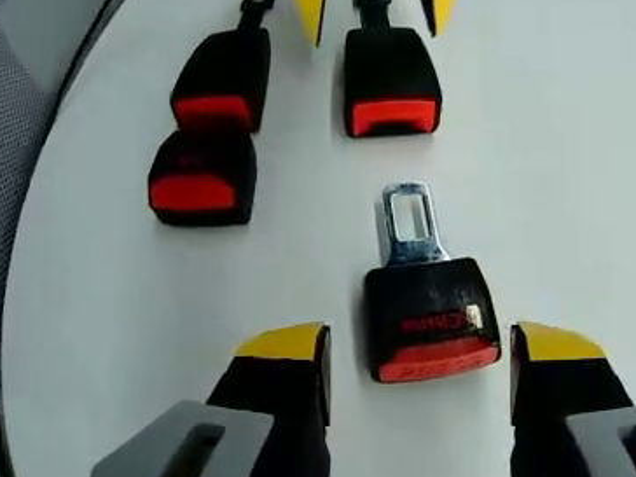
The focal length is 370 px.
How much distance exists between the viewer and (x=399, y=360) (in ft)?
0.41

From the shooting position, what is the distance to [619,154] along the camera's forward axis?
176 mm

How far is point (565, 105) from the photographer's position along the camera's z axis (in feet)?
0.64

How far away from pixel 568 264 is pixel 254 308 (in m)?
0.15

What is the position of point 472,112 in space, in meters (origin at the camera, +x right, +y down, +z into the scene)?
(0.091, -0.075, 0.198)

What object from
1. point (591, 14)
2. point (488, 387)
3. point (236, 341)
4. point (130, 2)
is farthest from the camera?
point (130, 2)

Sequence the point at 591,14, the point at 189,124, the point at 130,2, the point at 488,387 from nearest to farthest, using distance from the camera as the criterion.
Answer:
the point at 488,387 < the point at 189,124 < the point at 591,14 < the point at 130,2

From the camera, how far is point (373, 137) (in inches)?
7.72

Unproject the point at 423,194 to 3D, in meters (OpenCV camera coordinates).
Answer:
(0.050, -0.021, 0.172)

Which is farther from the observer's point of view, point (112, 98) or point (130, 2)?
point (130, 2)

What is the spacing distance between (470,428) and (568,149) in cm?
17.0

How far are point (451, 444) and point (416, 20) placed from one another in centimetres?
27.5

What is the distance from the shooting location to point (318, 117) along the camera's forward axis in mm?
206

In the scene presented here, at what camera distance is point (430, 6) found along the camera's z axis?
169 millimetres

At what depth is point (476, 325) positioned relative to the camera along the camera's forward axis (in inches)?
4.87

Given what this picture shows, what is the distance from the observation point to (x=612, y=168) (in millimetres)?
173

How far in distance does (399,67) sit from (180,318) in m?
0.17

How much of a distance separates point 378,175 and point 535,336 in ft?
0.40

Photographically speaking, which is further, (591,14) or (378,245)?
(591,14)

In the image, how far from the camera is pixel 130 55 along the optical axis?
0.26 m

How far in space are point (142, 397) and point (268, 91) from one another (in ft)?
0.62

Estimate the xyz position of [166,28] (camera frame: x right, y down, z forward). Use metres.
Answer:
(-0.142, -0.169, 0.267)
